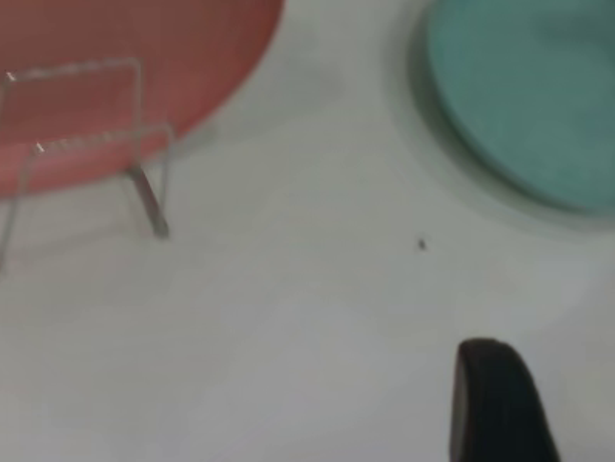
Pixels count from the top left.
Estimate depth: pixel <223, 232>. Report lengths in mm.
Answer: Approx. 482 millimeters.
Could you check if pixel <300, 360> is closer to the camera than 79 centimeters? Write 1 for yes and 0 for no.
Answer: 1
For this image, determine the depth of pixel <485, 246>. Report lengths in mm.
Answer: Approx. 522 millimeters.
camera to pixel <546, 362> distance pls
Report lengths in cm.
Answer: Approx. 49.7 centimeters.
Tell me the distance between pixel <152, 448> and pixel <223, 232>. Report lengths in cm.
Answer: Approx. 11.5 centimeters.
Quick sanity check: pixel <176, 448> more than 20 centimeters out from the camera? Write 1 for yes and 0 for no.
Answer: 1
